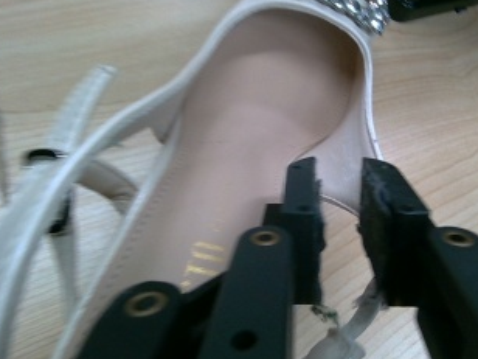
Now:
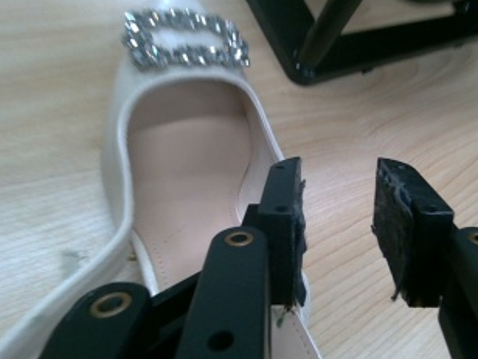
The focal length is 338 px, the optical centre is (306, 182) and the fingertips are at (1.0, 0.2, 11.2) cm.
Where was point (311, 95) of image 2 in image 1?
[407, 32]
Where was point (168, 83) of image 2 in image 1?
[295, 8]
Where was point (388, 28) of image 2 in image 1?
out of view
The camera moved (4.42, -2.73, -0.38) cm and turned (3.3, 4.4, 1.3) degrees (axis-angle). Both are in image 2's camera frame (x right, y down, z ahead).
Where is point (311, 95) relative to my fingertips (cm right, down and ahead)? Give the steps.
Match in image 1: (407, 32)
Lens distortion: small
Corrected for the turn = (407, 32) rotated by (-3.3, -4.4, -1.3) degrees = (374, 55)
Parallax in x = 374 - 311 = 63 px
Pixels from centre = 374 - 306 = 68 px
Depth = (focal length · move right - pixels from centre · move ahead) / parallax = (338 · 4.42 - 68 · (-0.38)) / 63 = (1493.96 - (-25.84)) / 63 = 1519.8 / 63 = 24.1 cm
Right of the camera = (x - centre x) · depth / focal length = (311 - 306) · 24.1 / 338 = 0.4 cm
Down from the camera = (y - centre y) · depth / focal length = (95 - 182) · 24.1 / 338 = -6.2 cm
From the fingertips = (right, down, depth) - fingertips = (0.4, -6.2, 24.1) - (1.0, 0.2, 11.2) = (-0.6, -6.4, 12.9) cm
Is that point where the fingertips would close? no
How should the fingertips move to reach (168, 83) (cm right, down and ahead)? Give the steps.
Match in image 1: (295, 8)
Lens distortion: small
Corrected for the turn = (295, 8) rotated by (-3.3, -4.4, -1.3) degrees = (266, 32)
Parallax in x = 266 - 168 = 98 px
Pixels from centre = 266 - 306 = -40 px
Depth = (focal length · move right - pixels from centre · move ahead) / parallax = (338 · 4.42 - (-40) · (-0.38)) / 98 = (1493.96 - 15.2) / 98 = 1478.76 / 98 = 15.1 cm
Right of the camera = (x - centre x) · depth / focal length = (168 - 306) · 15.1 / 338 = -6.2 cm
Down from the camera = (y - centre y) · depth / focal length = (83 - 182) · 15.1 / 338 = -4.4 cm
From the fingertips = (right, down, depth) - fingertips = (-6.2, -4.4, 15.1) - (1.0, 0.2, 11.2) = (-7.2, -4.6, 3.9) cm
Is that point where the fingertips would close? no
